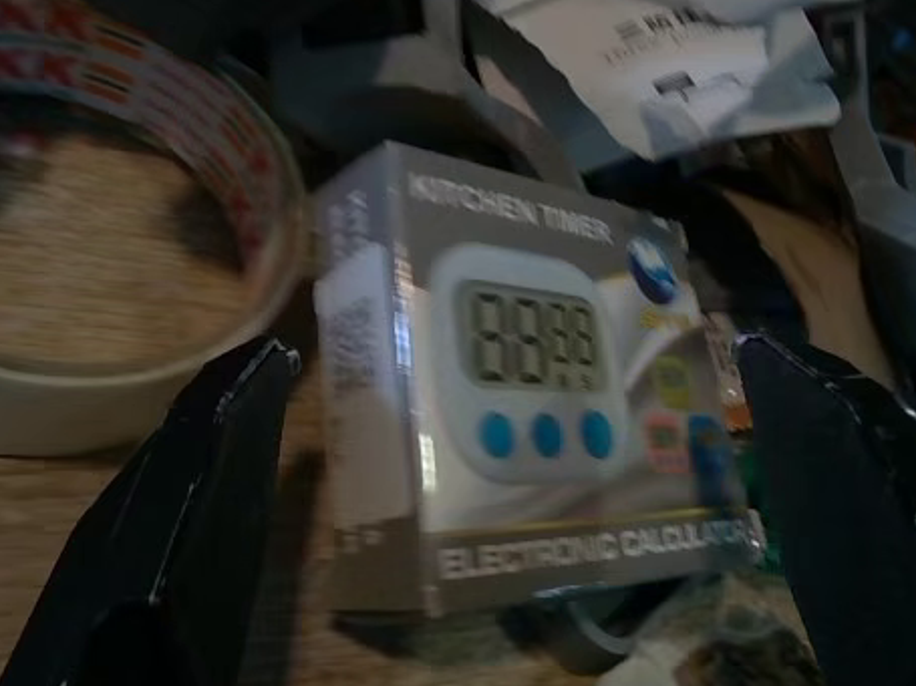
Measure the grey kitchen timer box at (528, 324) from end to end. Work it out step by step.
Physical span: about 7.3 cm
Opposite edges: (520, 178), (545, 596)
Span in pixels = sqrt((545 - 520)^2 + (596 - 178)^2) = 419 px
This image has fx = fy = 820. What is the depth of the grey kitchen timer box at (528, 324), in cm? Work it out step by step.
Depth = focal length * physical span / span in pixels = 820 * 7.3 / 419 = 14.3 cm
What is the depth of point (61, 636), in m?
0.06
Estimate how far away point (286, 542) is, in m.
0.14
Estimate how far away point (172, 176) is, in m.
0.18
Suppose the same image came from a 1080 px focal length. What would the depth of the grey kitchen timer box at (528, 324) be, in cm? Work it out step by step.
Depth = focal length * physical span / span in pixels = 1080 * 7.3 / 419 = 18.8 cm
